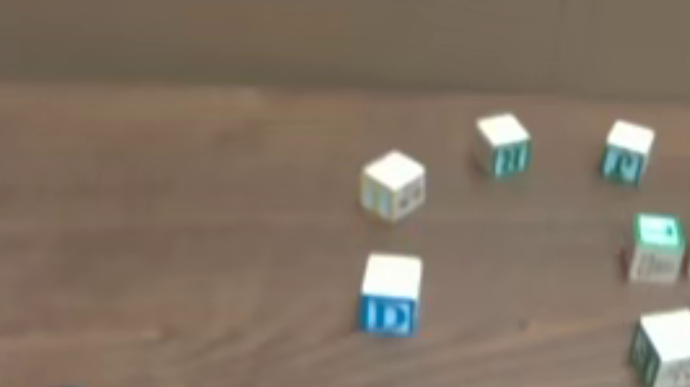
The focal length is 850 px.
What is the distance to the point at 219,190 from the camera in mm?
581

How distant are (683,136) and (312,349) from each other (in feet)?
1.15

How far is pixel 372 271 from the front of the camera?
0.48 m

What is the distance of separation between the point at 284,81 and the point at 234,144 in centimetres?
9.9

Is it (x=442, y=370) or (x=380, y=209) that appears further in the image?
(x=380, y=209)

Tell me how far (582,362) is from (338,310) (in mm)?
141

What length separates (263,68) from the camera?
0.70 metres

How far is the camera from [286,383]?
456mm

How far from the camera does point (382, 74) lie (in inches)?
27.19

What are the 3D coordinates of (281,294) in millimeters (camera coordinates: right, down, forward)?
(-34, 57, 505)

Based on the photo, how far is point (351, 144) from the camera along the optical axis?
624 millimetres

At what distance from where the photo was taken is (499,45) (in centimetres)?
66.5

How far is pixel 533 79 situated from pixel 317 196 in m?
0.22

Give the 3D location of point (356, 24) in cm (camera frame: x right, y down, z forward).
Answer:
(1.1, -13.2, 66.5)

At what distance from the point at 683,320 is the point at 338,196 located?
0.24m

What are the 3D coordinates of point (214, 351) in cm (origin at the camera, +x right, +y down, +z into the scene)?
(-6.6, 8.3, 47.4)

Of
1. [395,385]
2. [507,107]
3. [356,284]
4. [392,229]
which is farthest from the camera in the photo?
[507,107]

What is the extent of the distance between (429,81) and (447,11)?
0.06m

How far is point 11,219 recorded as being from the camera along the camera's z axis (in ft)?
1.85

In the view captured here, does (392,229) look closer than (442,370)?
No

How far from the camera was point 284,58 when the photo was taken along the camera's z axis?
2.265ft

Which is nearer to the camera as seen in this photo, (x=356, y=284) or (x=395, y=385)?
(x=395, y=385)

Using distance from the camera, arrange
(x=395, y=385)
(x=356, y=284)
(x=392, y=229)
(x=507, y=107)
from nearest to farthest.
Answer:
1. (x=395, y=385)
2. (x=356, y=284)
3. (x=392, y=229)
4. (x=507, y=107)
